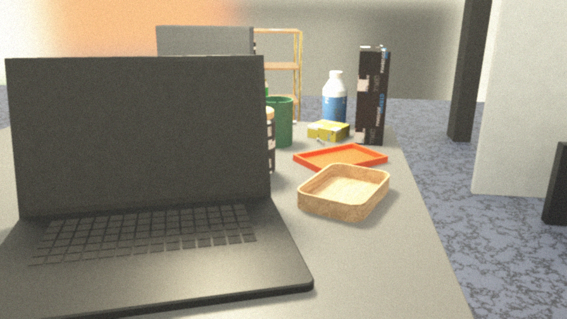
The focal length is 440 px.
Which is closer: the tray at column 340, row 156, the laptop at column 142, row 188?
The laptop
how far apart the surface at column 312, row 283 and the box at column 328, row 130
56.8 cm
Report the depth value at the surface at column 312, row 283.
48.0 cm
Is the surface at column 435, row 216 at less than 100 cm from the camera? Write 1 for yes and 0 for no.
0
